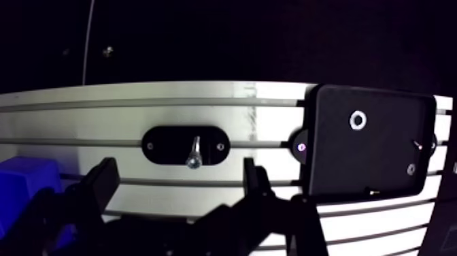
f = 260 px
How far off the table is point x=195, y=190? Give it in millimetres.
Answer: 0mm
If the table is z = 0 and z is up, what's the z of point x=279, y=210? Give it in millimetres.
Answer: 190mm
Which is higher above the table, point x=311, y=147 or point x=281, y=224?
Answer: point x=281, y=224
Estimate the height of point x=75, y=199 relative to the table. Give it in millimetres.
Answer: 194mm
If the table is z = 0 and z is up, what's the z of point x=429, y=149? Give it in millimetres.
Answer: 17mm
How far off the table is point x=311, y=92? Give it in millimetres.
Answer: 0mm
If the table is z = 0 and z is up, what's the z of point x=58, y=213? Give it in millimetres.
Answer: 196mm
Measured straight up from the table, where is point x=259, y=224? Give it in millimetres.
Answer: 196mm
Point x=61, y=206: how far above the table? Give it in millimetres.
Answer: 195mm
